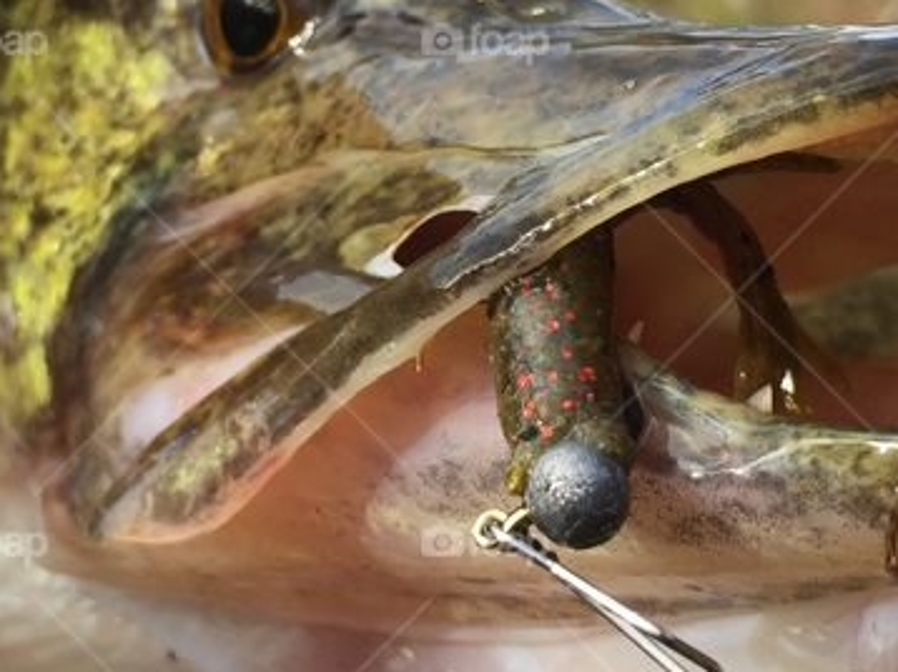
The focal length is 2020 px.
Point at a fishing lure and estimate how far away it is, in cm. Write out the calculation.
Pixel: (590, 379)
Edges: (505, 470), (758, 239)
Span in the image = √((758 − 505)² + (470 − 239)²) = 343 px
Actual span ≈ 2.7 cm
Distance = focal length × actual span ÷ span in the image = 2020 × 2.7 ÷ 343 = 15.9 cm
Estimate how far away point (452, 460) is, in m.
0.17
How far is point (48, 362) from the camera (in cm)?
20.5
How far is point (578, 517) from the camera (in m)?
0.15
